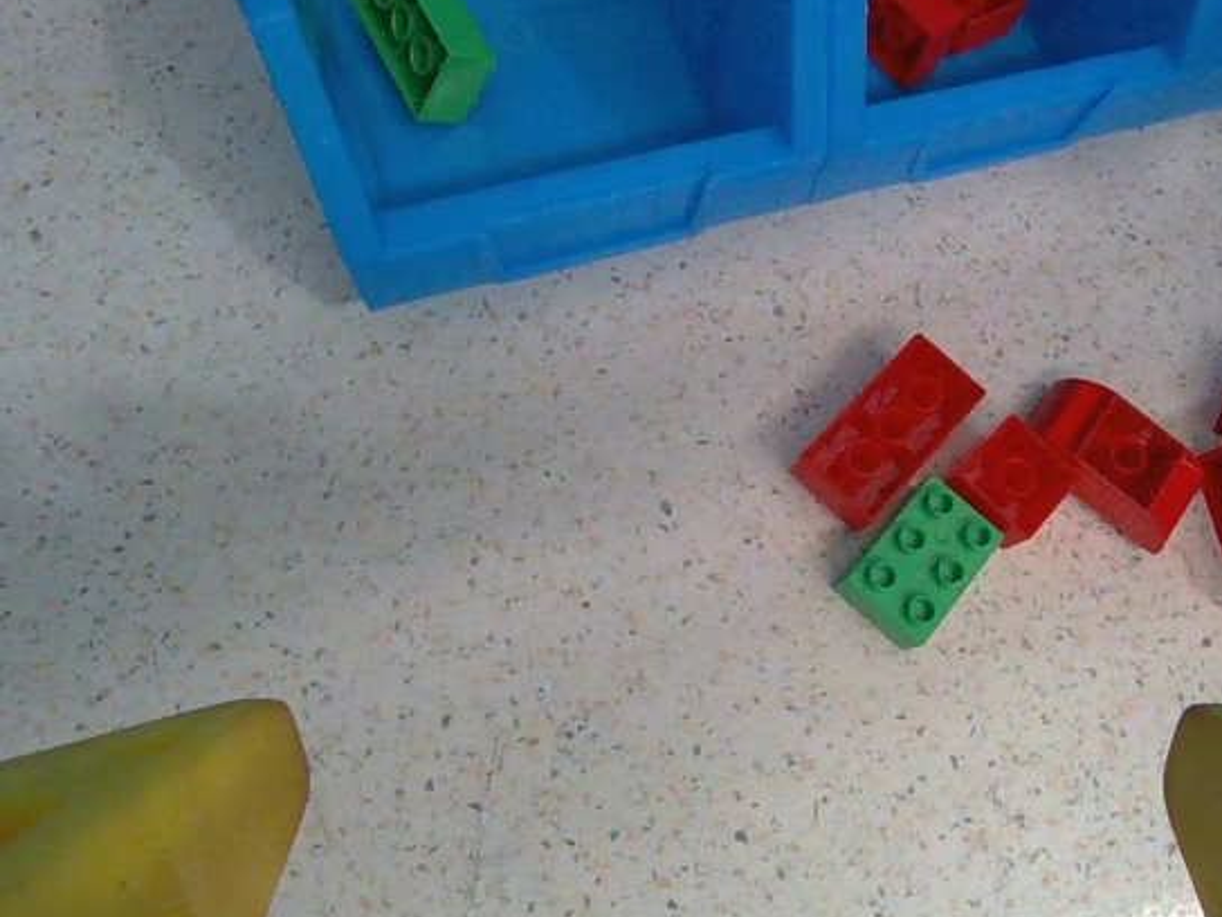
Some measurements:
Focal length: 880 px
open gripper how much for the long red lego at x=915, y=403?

3.1 centimeters

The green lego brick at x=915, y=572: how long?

5.0 centimeters

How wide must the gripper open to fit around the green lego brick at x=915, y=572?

3.1 centimeters

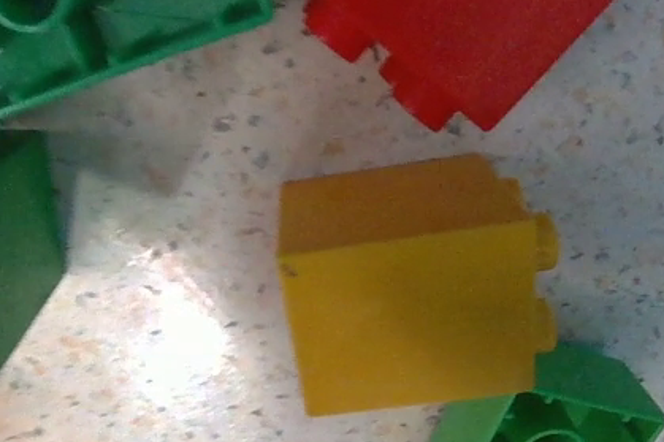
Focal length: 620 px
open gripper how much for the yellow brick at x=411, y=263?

4.2 centimeters

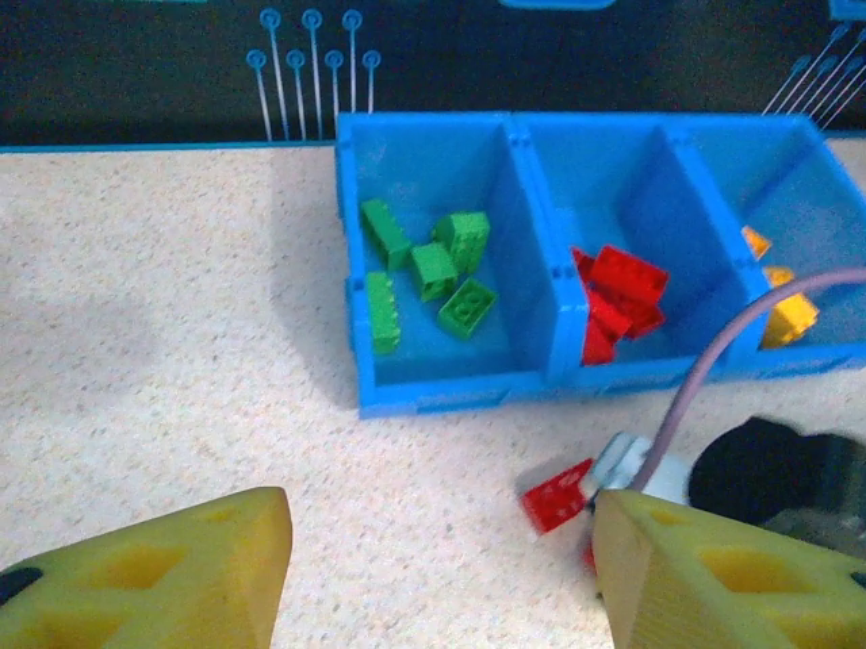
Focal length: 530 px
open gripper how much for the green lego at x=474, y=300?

3.4 centimeters

